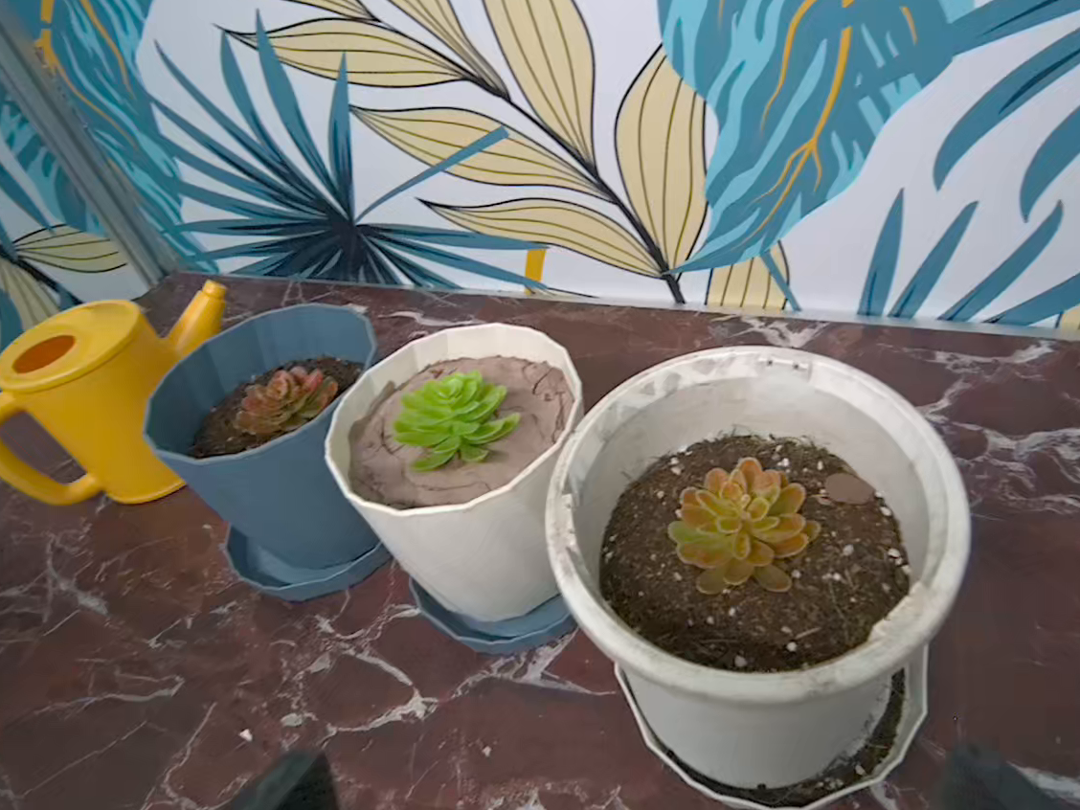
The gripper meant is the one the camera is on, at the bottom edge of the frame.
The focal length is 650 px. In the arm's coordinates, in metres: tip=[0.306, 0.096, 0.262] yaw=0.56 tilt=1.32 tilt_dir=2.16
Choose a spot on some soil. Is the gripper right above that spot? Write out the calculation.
Soil: pixel (745, 630)
Where the gripper would land: below the image
Error right in the image ~ 0.029 m
Error up in the image ~ 0.110 m
Image right, in the arm's axes = (cos(yaw), sin(yaw)) = (cos(0.56), sin(0.56)) = (0.847, 0.531)
Image up, in the arm's axes = (-sin(yaw), cos(yaw)) = (-0.531, 0.847)
Move = error right * image right + error up * image up = 0.029 * (0.847, 0.531) + 0.110 * (-0.531, 0.847) = (-0.034, 0.109) m
New position = tip + move = (0.306, 0.096) + (-0.034, 0.109) = (0.272, 0.205) m
Distance to move = sqrt((-0.034)**2 + 0.109**2) = 0.114 m
Lined up (within 0.02 m)? 0.114 >= 0.02, so no
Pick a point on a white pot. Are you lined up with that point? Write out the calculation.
White pot: pixel (470, 551)
Where the gripper would land: below the image
Error right in the image ~ -0.100 m
Error up in the image ~ 0.162 m
Image right, in the arm's axes = (cos(yaw), sin(yaw)) = (cos(0.56), sin(0.56)) = (0.847, 0.531)
Image up, in the arm's axes = (-sin(yaw), cos(yaw)) = (-0.531, 0.847)
Move = error right * image right + error up * image up = -0.100 * (0.847, 0.531) + 0.162 * (-0.531, 0.847) = (-0.171, 0.084) m
New position = tip + move = (0.306, 0.096) + (-0.171, 0.084) = (0.135, 0.180) m
Distance to move = sqrt((-0.171)**2 + 0.084**2) = 0.191 m
Lined up (within 0.02 m)? 0.191 >= 0.02, so no
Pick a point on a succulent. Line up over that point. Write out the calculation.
Succulent: pixel (738, 527)
Where the gripper would land: below the image
Error right in the image ~ 0.030 m
Error up in the image ~ 0.143 m
Image right, in the arm's axes = (cos(yaw), sin(yaw)) = (cos(0.56), sin(0.56)) = (0.847, 0.531)
Image up, in the arm's axes = (-sin(yaw), cos(yaw)) = (-0.531, 0.847)
Move = error right * image right + error up * image up = 0.030 * (0.847, 0.531) + 0.143 * (-0.531, 0.847) = (-0.051, 0.137) m
New position = tip + move = (0.306, 0.096) + (-0.051, 0.137) = (0.255, 0.233) m
Distance to move = sqrt((-0.051)**2 + 0.137**2) = 0.146 m
Lined up already (within 0.02 m)? 0.146 >= 0.02, so no
